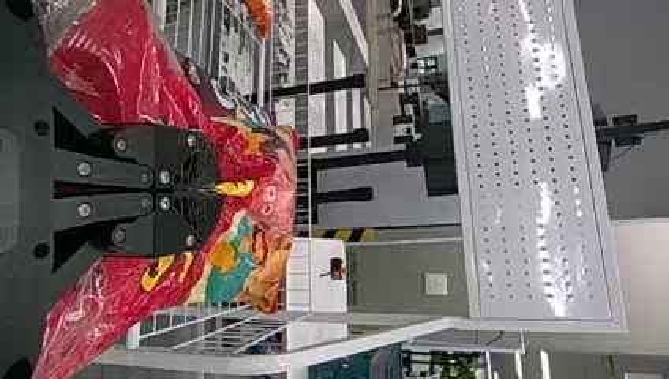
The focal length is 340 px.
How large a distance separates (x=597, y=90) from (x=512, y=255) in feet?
9.987

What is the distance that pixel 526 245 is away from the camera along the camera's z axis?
0.481m

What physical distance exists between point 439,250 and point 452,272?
14.5 cm

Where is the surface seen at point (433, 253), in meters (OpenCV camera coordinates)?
(0.567, 0.397, 2.077)

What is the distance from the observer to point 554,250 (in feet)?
1.545

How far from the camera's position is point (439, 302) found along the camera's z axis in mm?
2008

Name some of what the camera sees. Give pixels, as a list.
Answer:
- red snack bag [261,196]

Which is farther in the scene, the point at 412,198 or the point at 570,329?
the point at 412,198

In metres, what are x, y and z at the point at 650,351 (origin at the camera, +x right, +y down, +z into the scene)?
(1.531, 0.804, 1.679)

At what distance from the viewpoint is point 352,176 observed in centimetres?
223.3

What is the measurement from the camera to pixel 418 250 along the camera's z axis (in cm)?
210.7

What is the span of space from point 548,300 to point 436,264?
1.654m

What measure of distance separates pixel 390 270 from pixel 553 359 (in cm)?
154.4

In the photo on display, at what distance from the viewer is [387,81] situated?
7589 mm

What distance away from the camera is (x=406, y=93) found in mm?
8715

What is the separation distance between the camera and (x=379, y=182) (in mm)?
2176

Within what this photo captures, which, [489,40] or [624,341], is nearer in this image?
[489,40]

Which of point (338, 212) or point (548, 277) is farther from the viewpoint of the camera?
point (338, 212)
